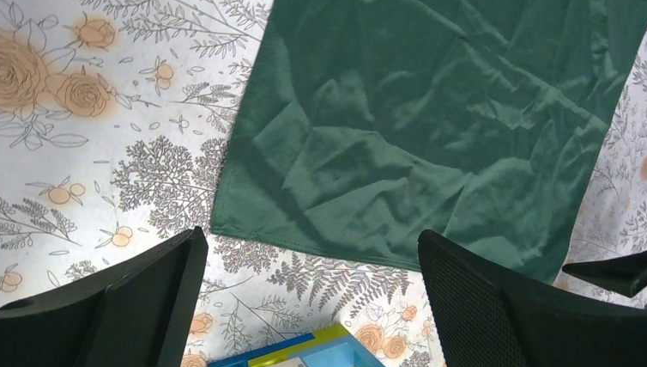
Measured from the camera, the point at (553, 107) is 442 mm away.
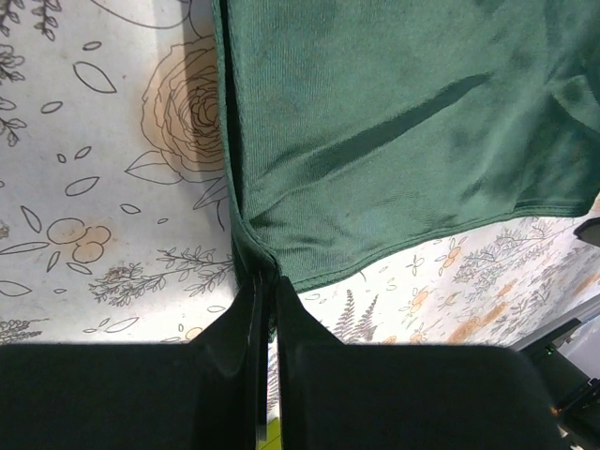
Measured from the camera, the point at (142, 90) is 94 mm away.
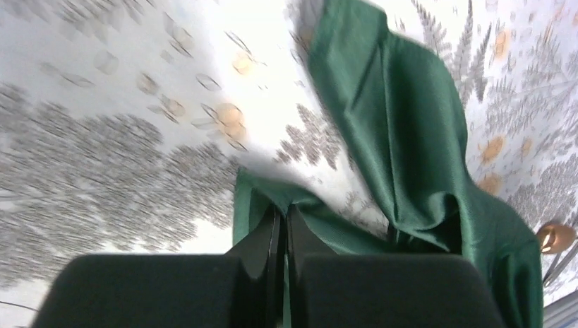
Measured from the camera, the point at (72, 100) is 114 mm away.
